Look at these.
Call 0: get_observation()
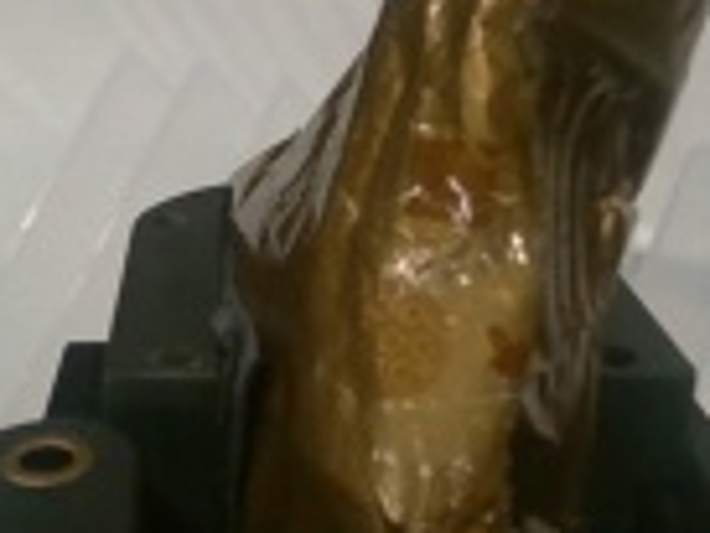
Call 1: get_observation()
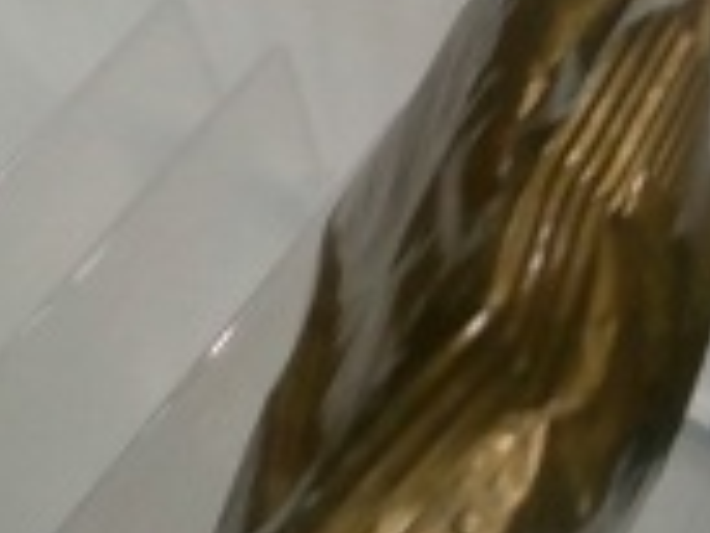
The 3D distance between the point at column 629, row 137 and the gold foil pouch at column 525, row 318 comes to 1.3 cm.
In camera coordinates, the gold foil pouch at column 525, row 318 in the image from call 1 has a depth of 6.8 cm.
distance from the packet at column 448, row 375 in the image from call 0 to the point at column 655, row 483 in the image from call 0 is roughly 2.0 cm
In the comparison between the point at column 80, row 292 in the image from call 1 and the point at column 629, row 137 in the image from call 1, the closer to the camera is the point at column 629, row 137 in the image from call 1.
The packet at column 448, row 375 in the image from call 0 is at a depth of 6.9 cm.
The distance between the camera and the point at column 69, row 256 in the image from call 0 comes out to 29.2 cm.
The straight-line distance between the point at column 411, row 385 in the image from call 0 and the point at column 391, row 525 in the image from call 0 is 0.8 cm.
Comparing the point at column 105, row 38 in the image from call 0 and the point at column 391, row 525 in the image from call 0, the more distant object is the point at column 105, row 38 in the image from call 0.
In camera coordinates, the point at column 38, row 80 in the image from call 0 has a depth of 31.2 cm.
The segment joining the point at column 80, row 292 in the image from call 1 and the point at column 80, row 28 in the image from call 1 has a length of 5.8 cm.
